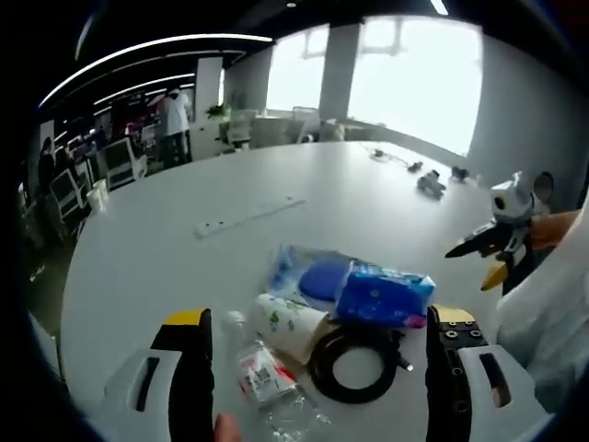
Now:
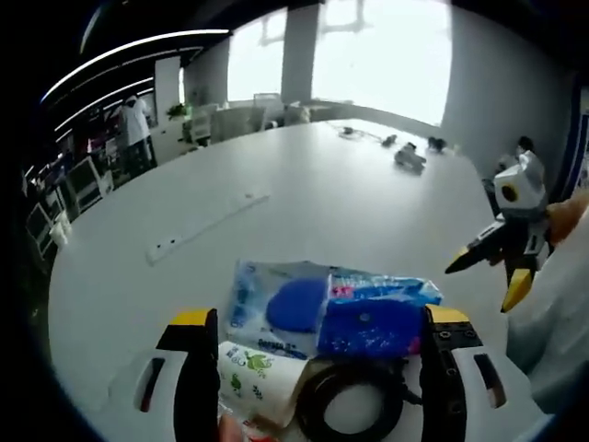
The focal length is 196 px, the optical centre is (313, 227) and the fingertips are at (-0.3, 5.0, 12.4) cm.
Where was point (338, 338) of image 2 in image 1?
[352, 305]
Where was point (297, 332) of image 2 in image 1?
[321, 300]
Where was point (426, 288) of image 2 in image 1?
[424, 281]
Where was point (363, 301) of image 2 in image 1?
[374, 279]
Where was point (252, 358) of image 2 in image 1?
[289, 303]
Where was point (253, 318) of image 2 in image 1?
[288, 284]
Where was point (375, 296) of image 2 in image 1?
[384, 277]
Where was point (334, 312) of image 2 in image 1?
[352, 283]
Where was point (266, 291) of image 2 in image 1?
[300, 267]
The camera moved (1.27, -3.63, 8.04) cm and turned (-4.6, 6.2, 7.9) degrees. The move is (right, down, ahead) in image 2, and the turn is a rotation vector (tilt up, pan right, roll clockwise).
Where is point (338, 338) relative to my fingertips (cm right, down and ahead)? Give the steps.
Match in image 1: (352, 305)
Lens distortion: too large to triangulate
Depth: about 17.8 cm
Right of the camera: about 2.5 cm
Down from the camera: about 11.5 cm
From the fingertips = (right, down, depth) - fingertips = (2.5, 11.5, 17.8) - (-0.3, 5.0, 12.4) = (2.8, 6.5, 5.4) cm
Would the fingertips close on that exact spot? no
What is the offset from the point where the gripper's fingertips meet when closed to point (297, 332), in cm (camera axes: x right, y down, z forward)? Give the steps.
Match in image 1: (321, 300)
Lens distortion: too large to triangulate
Depth: about 20.0 cm
Right of the camera: about -1.8 cm
Down from the camera: about 12.1 cm
From the fingertips = (right, down, depth) - fingertips = (-1.8, 12.1, 20.0) - (-0.3, 5.0, 12.4) = (-1.5, 7.1, 7.6) cm
Would the fingertips close on that exact spot? no
